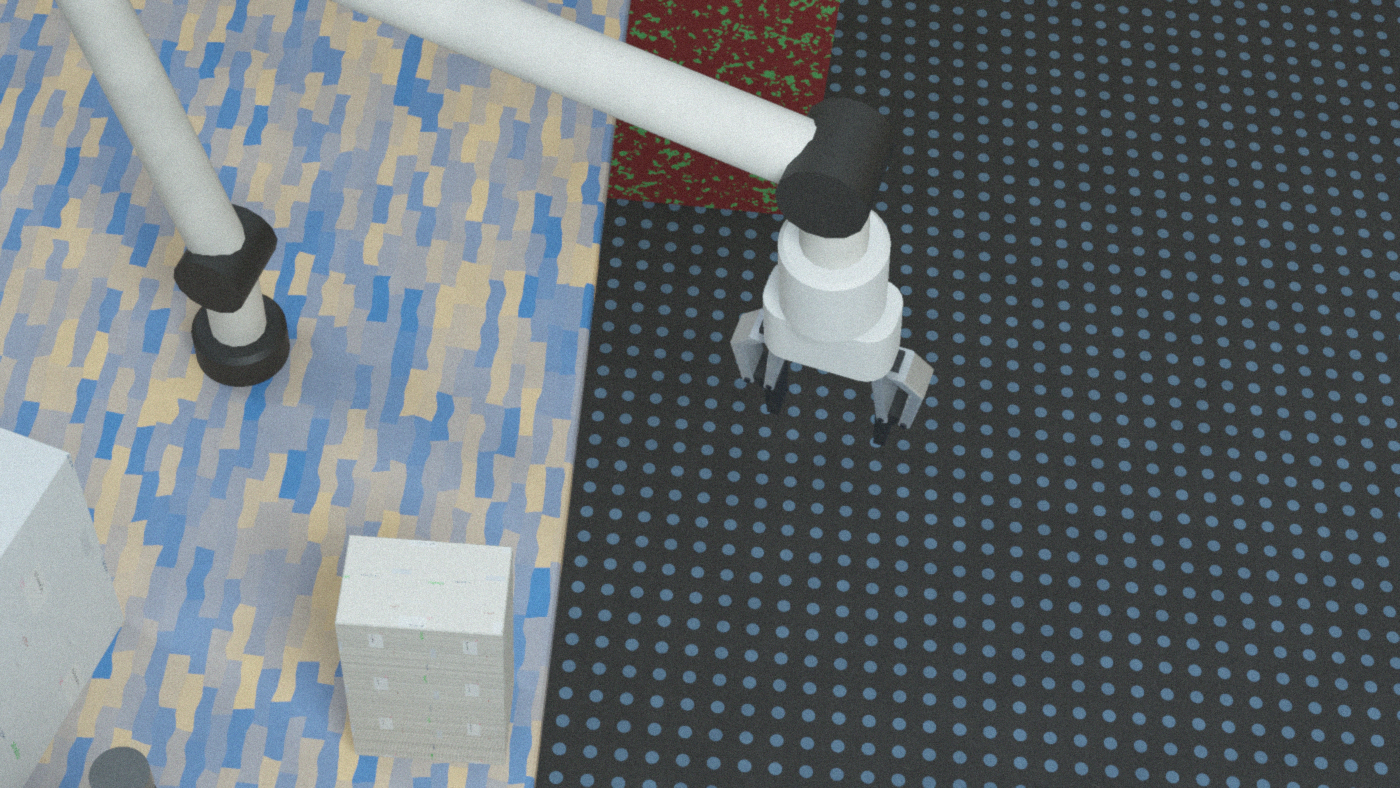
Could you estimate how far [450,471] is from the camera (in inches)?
60.11

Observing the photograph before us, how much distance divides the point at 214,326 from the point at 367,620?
0.364 m

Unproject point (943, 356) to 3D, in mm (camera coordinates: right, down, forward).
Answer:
(280, -43, 2429)

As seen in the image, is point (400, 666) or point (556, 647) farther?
point (556, 647)

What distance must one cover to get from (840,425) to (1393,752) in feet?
2.220

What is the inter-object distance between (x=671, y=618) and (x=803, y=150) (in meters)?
1.138

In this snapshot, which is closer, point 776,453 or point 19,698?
point 19,698

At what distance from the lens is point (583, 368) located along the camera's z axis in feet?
5.209

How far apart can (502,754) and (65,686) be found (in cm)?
28.8

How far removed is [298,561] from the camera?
1477mm

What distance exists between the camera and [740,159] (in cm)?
115.1

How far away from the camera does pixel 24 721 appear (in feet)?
4.381

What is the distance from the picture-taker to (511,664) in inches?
54.32

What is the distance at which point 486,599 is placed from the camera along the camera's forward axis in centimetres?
126.2

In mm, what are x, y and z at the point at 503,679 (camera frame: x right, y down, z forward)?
(-121, 175, 1296)

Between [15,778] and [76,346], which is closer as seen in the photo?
[15,778]

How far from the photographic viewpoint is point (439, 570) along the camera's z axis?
1.271m
